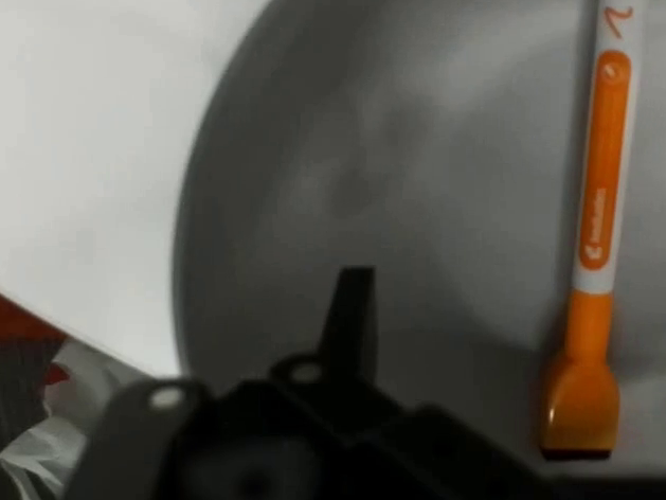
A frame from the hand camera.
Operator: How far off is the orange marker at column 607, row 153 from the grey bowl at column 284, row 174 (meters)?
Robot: 0.069 m
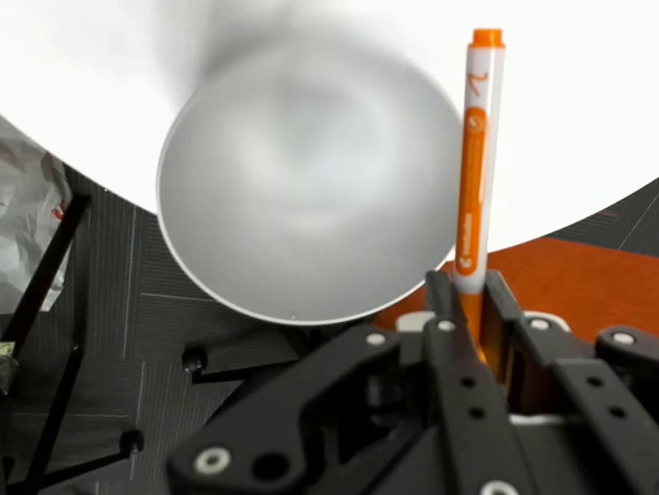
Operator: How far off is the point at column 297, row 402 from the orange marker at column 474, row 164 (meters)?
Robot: 0.084 m
